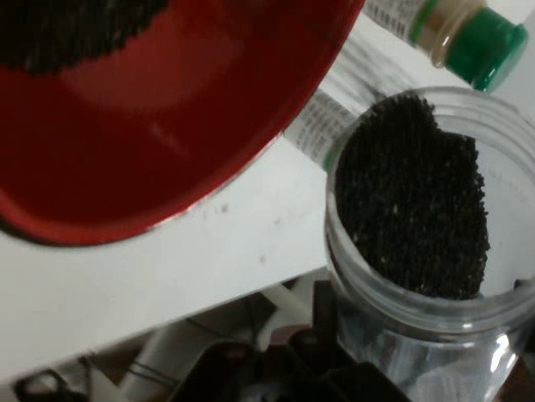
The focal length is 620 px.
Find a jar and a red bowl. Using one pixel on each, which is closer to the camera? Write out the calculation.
Jar: pixel (448, 351), depth ~ 15.9 cm
Red bowl: pixel (117, 140), depth ~ 21.5 cm
Depths: 15.9 < 21.5
Answer: jar
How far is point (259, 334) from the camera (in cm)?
123.5
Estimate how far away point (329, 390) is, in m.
0.118
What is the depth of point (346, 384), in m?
0.116
